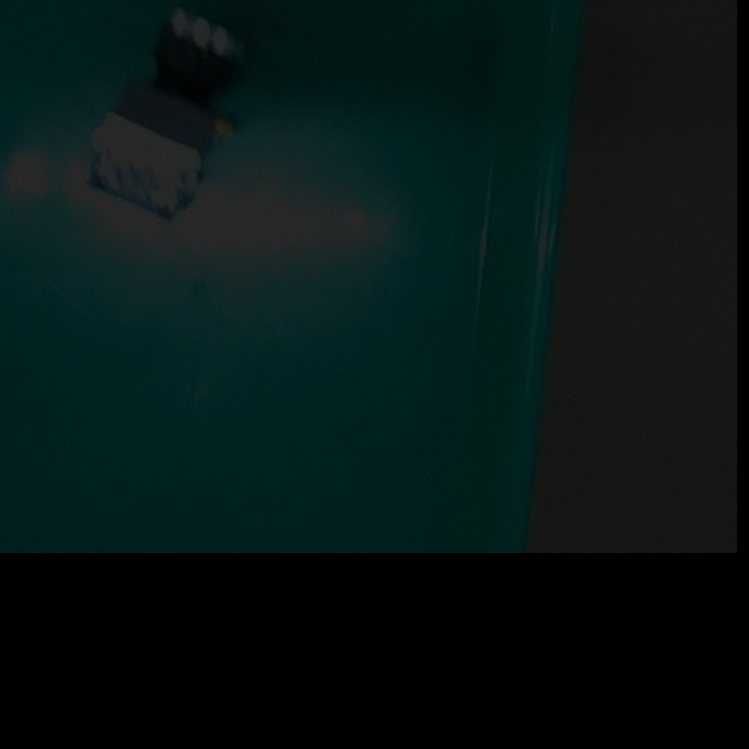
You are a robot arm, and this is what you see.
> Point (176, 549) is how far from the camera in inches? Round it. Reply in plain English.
The depth at point (176, 549) is 13 in.
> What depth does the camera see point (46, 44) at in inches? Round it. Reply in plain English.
Relative to the camera, point (46, 44) sits at a depth of 11 in.
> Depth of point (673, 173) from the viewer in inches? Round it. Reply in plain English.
From the lens, point (673, 173) is about 13 in away.
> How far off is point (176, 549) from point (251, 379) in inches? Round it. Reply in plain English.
The real-world distance between point (251, 379) and point (176, 549) is approximately 3 in.
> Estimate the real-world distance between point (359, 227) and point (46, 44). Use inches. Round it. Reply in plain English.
From point (359, 227) to point (46, 44) it is 5 in.
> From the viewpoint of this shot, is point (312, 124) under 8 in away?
no
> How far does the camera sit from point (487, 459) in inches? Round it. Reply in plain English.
Seen from the camera, point (487, 459) lies at a depth of 12 in.
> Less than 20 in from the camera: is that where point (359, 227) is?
yes
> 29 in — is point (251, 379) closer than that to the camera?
yes
